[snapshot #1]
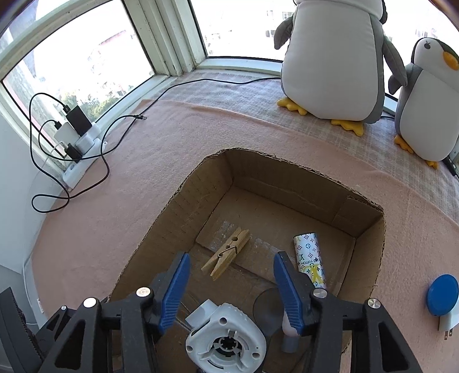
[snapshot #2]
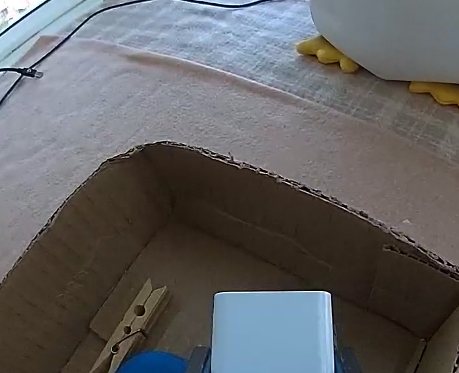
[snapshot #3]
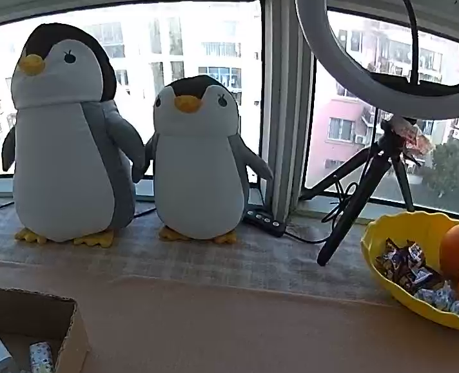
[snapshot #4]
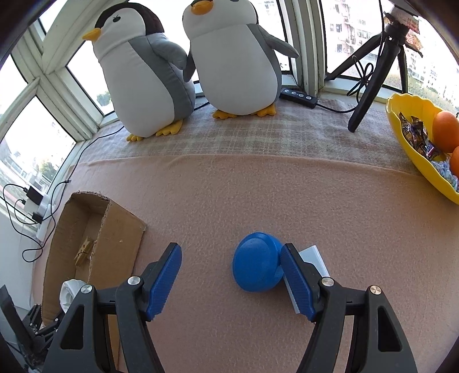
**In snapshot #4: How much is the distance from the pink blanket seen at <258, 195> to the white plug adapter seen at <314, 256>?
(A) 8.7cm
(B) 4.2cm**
A

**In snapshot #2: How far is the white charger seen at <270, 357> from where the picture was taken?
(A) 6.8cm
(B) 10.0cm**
B

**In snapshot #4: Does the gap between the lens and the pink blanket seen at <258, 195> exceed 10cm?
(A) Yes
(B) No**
A

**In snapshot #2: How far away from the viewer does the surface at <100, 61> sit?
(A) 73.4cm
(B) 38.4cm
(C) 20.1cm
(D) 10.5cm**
B

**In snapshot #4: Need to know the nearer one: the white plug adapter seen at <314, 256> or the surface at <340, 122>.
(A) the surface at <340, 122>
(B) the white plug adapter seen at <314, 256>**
B

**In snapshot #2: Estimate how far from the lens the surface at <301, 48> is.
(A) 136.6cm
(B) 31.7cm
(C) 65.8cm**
B

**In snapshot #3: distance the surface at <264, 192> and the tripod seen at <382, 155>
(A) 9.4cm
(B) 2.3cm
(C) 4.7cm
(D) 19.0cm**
D

